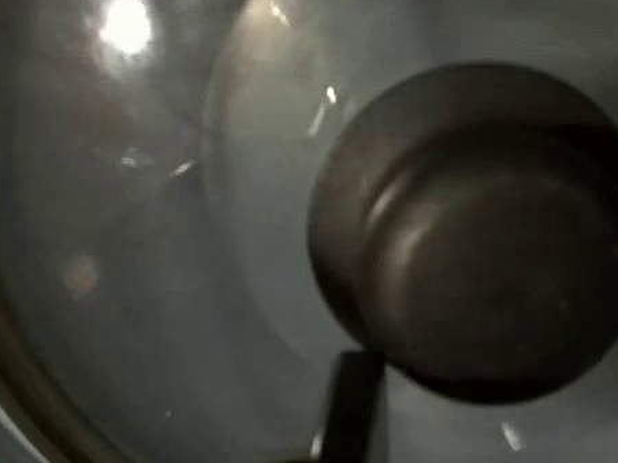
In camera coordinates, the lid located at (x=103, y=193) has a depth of 201 mm.
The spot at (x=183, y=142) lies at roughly 196 mm from the camera.
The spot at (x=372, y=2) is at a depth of 184 mm.
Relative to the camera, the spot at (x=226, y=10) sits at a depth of 188 mm.
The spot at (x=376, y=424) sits 138 mm from the camera.
